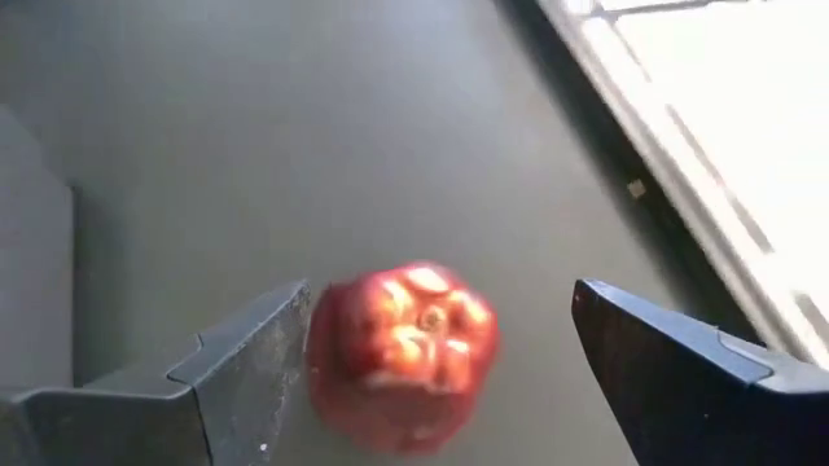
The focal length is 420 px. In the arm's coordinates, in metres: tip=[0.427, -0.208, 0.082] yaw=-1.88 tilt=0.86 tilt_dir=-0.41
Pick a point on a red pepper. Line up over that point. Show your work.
Red pepper: pixel (404, 337)
Going straight down, the gripper lands at: (434, 335)
Offset right in the picture ≈ -0.010 m
Offset up in the picture ≈ -0.002 m
Picture right, in the arm's axes = (cos(yaw), sin(yaw)) = (cos(-1.88), sin(-1.88)) = (-0.304, -0.953)
Picture up, in the arm's axes = (-sin(yaw), cos(yaw)) = (0.953, -0.304)
Move = offset right · picture right + offset up · picture up = -0.010 · (-0.304, -0.953) + (-0.002) · (0.953, -0.304) = (0.001, 0.010) m
New position = tip + move = (0.427, -0.208) + (0.001, 0.010) = (0.428, -0.198) m
Length of the move = √(0.001² + 0.010²) = 0.010 m
Lined up before the move (within 0.02 m)? 0.010 < 0.02, so yes
